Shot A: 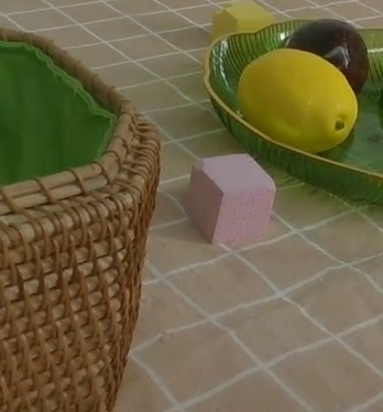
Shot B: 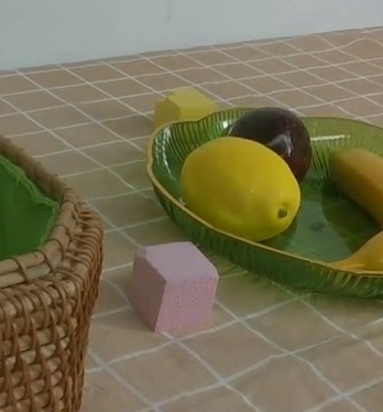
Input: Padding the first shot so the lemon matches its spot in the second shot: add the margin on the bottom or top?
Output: top
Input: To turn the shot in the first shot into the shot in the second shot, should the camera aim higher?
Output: yes
